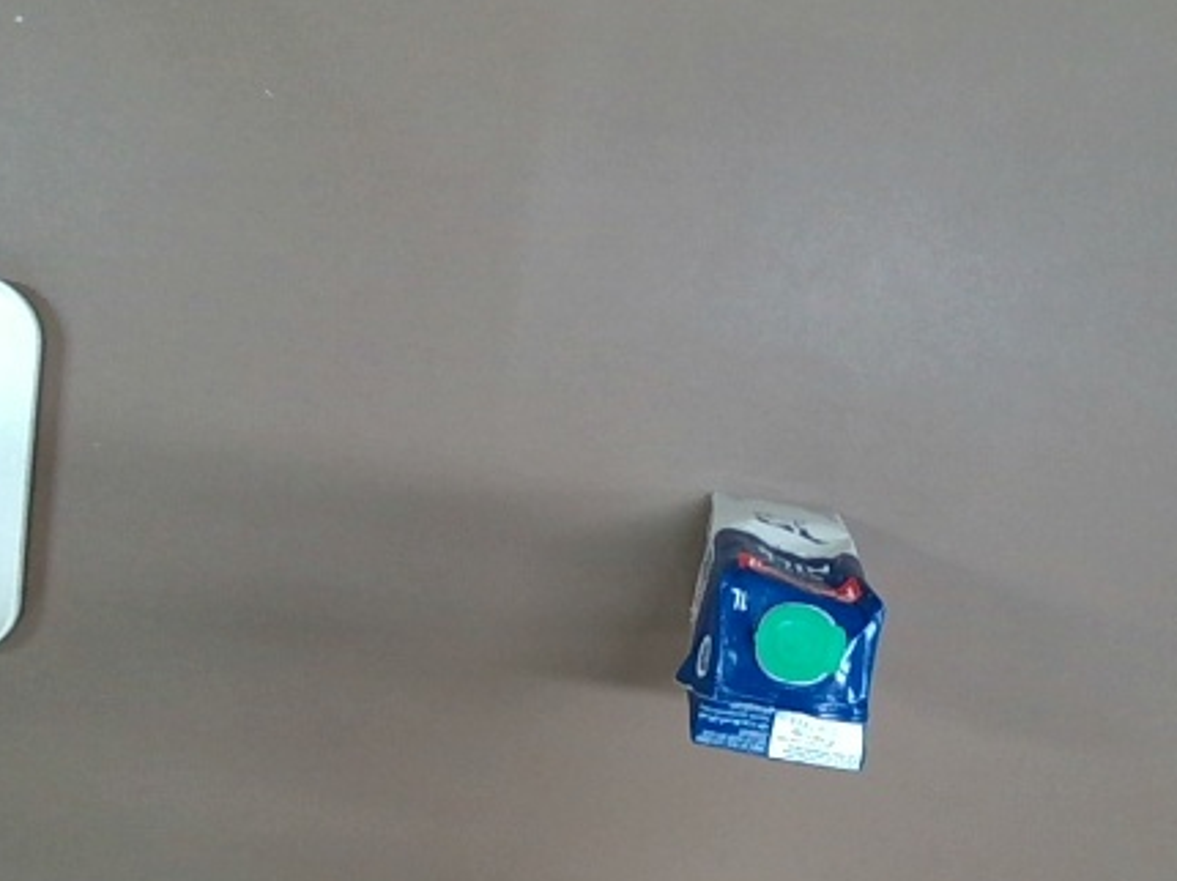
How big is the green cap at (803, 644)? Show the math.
Real size ≈ 3.5 cm
Opposite edges: (756, 644), (847, 644)
Size in pixels = 847 − 756 = 91 px
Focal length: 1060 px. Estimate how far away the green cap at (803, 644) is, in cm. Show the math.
Distance from the camera = focal length × real size ÷ size in pixels = 1060 × 3.5 ÷ 91 = 40.8 cm
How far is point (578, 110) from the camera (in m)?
0.58
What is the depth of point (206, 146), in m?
0.58
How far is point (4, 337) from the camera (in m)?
0.59
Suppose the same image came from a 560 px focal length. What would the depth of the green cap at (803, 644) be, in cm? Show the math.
Distance from the camera = focal length × real size ÷ size in pixels = 560 × 3.5 ÷ 91 = 21.5 cm
